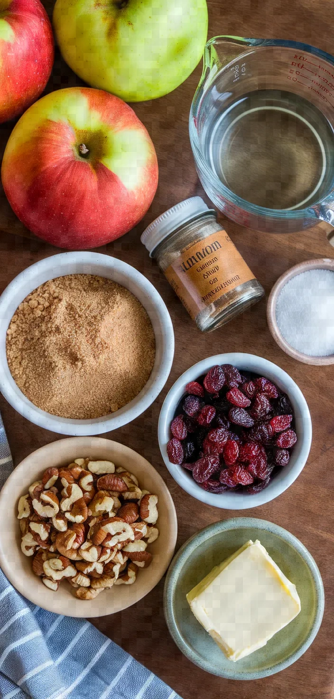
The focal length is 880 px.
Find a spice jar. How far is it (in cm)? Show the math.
Position in the image: (202, 263)
Opposite edges: (168, 209), (236, 315)
Apparent span = √((236 - 168)² + (315 - 209)²) = 126 px
True span ≈ 7.6 cm
Depth = focal length × true span / apparent span = 880 × 7.6 / 126 = 53.1 cm
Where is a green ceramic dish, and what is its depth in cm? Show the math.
Position in the image: (214, 555)
Opposite edges: (183, 545), (304, 650)
Apparent span = √((304 - 183)² + (650 - 545)²) = 160 px
True span ≈ 9.6 cm
Depth = focal length × true span / apparent span = 880 × 9.6 / 160 = 52.8 cm
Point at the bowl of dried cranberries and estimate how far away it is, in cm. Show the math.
Position in the image: (235, 431)
Opposite edges: (233, 353), (237, 508)
Apparent span = √((237 - 233)² + (508 - 353)²) = 155 px
True span ≈ 9.2 cm
Depth = focal length × true span / apparent span = 880 × 9.2 / 155 = 52.2 cm
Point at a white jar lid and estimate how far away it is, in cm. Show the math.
Position in the image: (172, 221)
Opposite edges: (143, 243), (202, 199)
Apparent span = √((202 - 143)² + (243 - 199)²) = 74 px
True span ≈ 4.4 cm
Depth = focal length × true span / apparent span = 880 × 4.4 / 74 = 52.3 cm
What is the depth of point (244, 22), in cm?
56.0
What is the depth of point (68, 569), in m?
0.53
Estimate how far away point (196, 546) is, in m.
0.52
